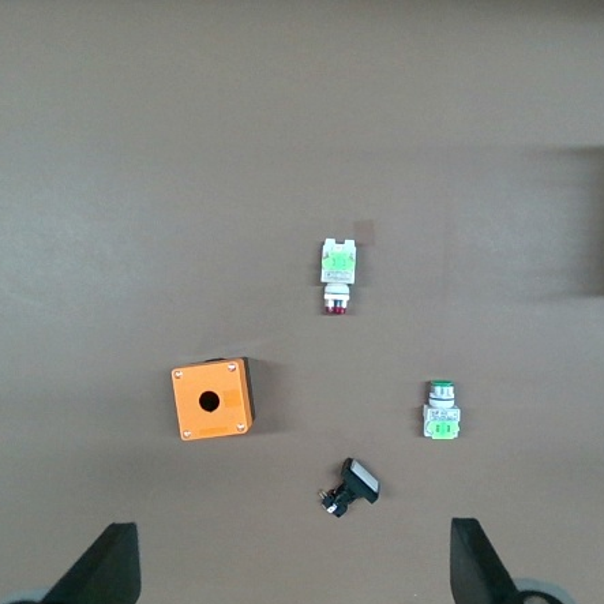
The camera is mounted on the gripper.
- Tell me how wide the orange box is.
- 78 mm.
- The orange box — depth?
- 556 mm.
